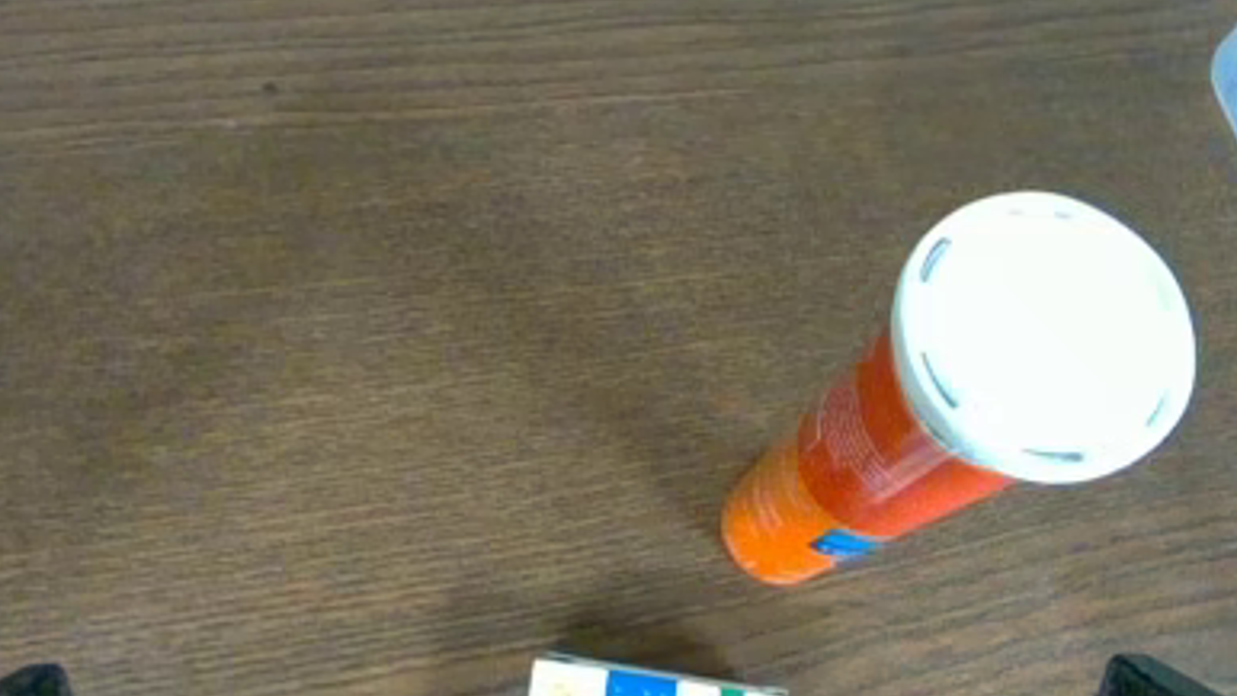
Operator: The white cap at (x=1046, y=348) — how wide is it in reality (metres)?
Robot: 0.035 metres
